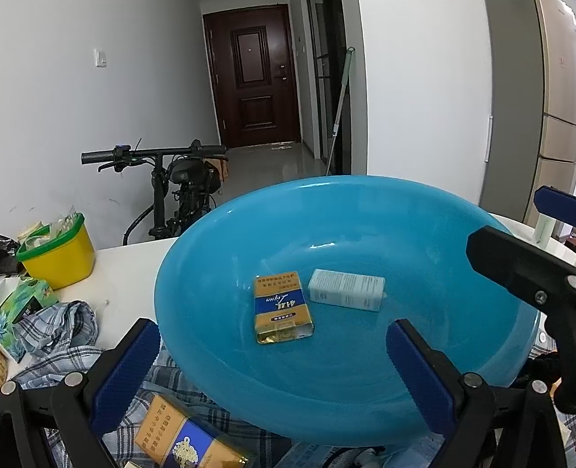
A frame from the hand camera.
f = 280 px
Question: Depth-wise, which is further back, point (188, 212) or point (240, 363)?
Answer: Point (188, 212), it's more distant.

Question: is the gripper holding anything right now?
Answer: no, its fingers are open and there's nothing gripped between them.

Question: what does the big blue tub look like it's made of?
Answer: it looks like smooth plastic.

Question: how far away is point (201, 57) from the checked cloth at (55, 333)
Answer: approx 3641 mm

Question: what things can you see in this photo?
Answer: there's a big round tub with two small packages in it, a checked cloth, a yellow and green container, a black thing with handlebars, a door and parts of a gripper.

